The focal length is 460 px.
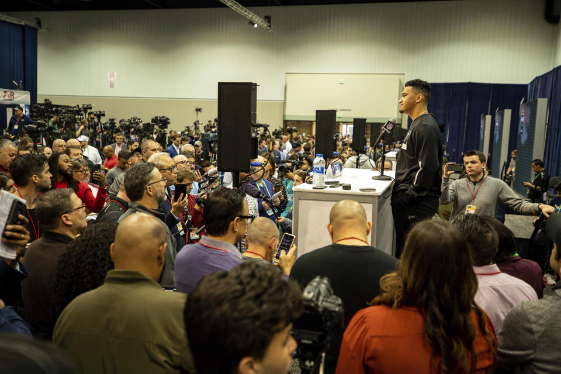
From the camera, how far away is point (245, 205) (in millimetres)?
2400

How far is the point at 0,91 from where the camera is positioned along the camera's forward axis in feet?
44.0

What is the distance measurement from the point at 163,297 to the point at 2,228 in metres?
0.73

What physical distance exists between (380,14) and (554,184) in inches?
506

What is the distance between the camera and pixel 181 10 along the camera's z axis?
18.2 meters

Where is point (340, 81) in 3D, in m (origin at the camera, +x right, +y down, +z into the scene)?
(2.25, -3.96, 17.33)

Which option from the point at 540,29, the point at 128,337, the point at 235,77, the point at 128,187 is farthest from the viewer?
the point at 235,77

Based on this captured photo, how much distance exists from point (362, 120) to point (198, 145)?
317 centimetres

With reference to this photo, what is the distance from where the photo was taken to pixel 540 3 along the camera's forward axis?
1524cm

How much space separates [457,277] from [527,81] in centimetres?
1693

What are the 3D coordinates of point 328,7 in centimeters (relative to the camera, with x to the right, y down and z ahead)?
(177, -668, 1717)

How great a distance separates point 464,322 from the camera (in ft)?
4.49

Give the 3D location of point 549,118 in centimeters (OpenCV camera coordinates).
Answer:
(580, -147, 997)

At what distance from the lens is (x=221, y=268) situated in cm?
216

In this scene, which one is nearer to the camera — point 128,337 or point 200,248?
point 128,337

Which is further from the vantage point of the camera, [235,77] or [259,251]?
[235,77]

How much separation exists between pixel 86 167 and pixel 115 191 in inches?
13.1

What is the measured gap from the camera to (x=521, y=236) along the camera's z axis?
4.31 m

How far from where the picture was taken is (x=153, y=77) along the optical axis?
18656 mm

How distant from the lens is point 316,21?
17.4 m

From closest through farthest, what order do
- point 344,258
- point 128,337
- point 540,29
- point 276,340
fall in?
1. point 276,340
2. point 128,337
3. point 344,258
4. point 540,29

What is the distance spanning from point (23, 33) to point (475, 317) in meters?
19.9

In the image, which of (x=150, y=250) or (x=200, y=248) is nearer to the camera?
(x=150, y=250)
